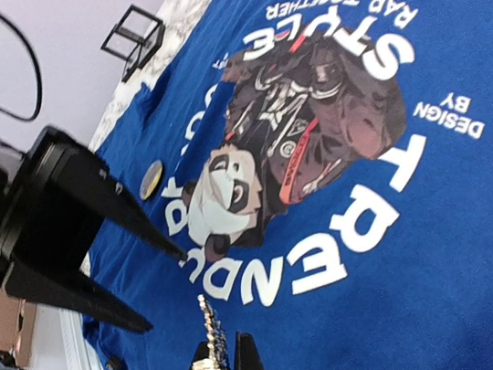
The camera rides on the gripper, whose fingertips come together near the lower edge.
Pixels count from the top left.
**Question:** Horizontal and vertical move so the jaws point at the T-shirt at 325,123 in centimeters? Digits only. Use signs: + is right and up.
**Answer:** 6.4, 5.1

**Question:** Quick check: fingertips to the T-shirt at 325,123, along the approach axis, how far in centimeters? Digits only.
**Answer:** 10.6

